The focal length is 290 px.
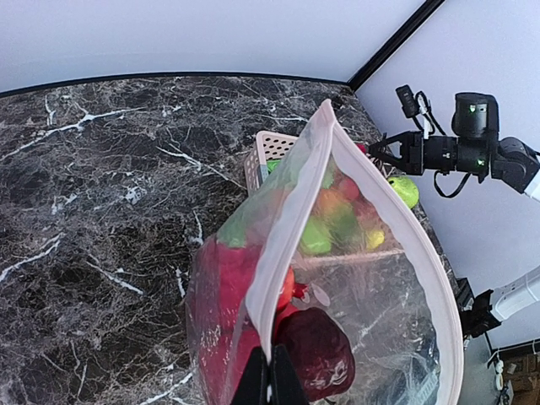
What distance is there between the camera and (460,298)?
0.657m

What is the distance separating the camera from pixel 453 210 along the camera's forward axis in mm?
713

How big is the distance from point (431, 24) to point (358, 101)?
345 mm

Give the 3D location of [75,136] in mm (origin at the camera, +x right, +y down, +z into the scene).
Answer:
(-293, -105, 380)

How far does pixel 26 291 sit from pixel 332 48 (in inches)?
32.77

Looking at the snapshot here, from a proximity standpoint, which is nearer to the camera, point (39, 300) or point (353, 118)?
point (39, 300)

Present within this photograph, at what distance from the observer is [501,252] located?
601 mm

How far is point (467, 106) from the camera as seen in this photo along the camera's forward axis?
0.328m

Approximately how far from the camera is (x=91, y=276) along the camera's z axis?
316mm

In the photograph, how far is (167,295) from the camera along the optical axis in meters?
0.352

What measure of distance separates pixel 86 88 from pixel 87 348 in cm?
42.1

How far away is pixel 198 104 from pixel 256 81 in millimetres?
181

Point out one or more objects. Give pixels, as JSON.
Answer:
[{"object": "zipper", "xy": [295, 219]}]

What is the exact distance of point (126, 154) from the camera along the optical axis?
41.0cm

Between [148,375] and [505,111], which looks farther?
[505,111]

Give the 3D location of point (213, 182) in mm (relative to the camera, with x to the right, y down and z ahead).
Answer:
(-79, -34, 462)

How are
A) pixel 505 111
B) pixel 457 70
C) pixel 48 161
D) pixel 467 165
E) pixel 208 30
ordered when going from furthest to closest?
pixel 457 70
pixel 505 111
pixel 208 30
pixel 467 165
pixel 48 161

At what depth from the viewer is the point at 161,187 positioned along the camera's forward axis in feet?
1.363
